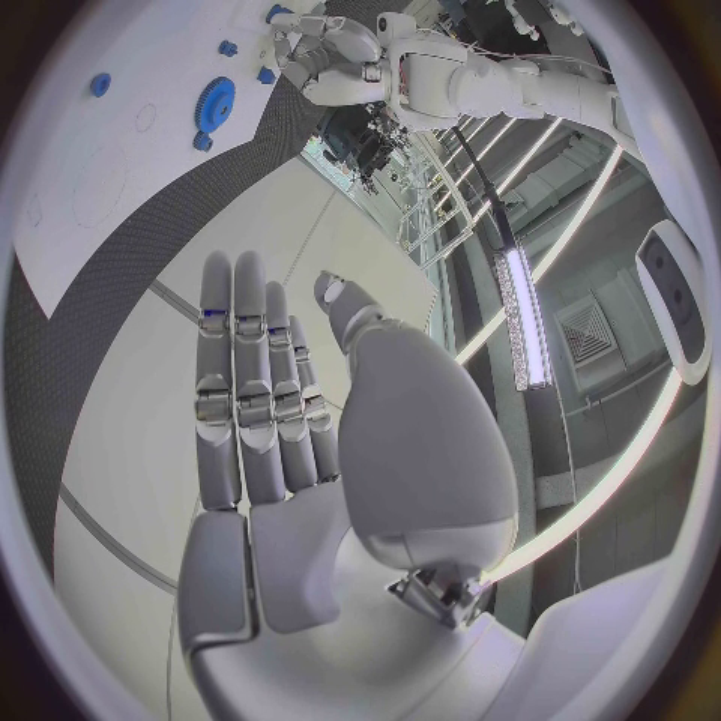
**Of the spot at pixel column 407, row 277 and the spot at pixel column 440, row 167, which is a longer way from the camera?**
spot at pixel column 407, row 277

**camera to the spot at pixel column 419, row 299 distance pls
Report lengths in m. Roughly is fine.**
1.6

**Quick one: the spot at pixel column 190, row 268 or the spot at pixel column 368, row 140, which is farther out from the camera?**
spot at pixel column 368, row 140

